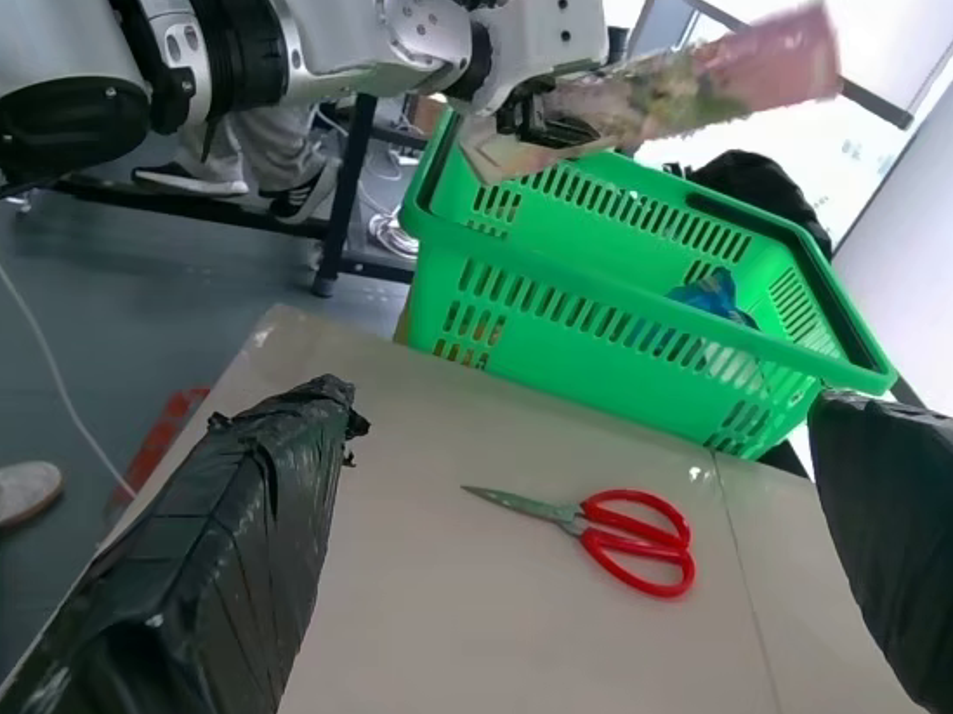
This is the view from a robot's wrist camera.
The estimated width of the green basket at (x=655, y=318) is 37 cm.
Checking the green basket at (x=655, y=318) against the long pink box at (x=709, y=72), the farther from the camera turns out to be the green basket.
